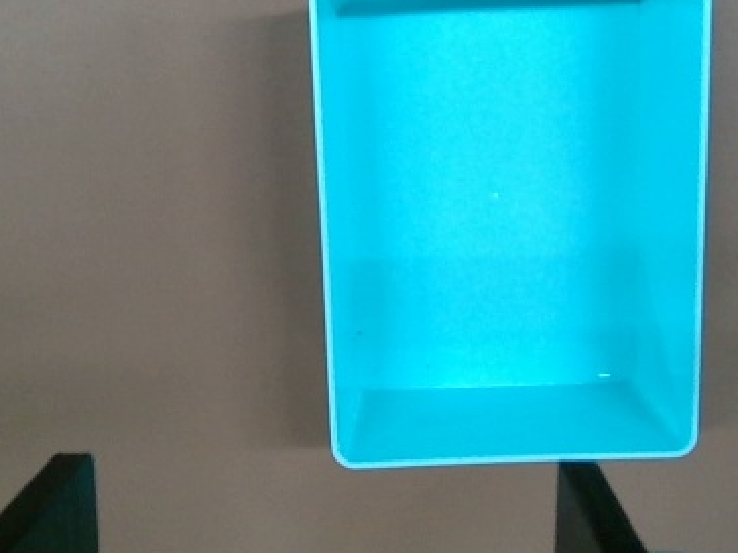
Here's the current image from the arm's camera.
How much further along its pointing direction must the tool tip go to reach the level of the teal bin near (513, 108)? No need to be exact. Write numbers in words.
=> four hundred sixteen millimetres
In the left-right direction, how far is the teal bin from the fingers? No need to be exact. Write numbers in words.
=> one hundred seven millimetres right
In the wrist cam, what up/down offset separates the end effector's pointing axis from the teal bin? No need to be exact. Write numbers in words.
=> seventy millimetres up
